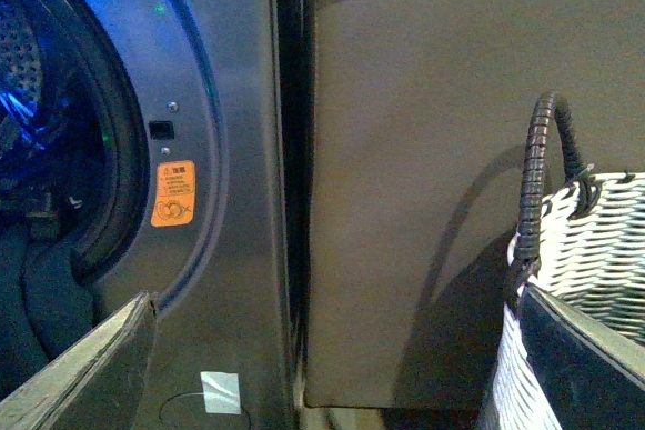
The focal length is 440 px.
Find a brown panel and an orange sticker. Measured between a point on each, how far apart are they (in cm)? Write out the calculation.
Brown panel: at (413, 149), depth ~ 31.5 cm
Orange sticker: at (173, 195), depth ~ 33.8 cm
Difference across the image ~ 18.0 cm
Depth difference = 33.8 - 31.5 = 2.3 cm
Distance = sqrt(difference across the image**2 + depth difference**2) = sqrt(18.0**2 + 2.3**2) = 18.1 cm
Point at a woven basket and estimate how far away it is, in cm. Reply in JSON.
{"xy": [588, 250], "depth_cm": 32.2}
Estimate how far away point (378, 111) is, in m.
0.30
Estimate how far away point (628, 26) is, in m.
0.26
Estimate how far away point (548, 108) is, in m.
0.22
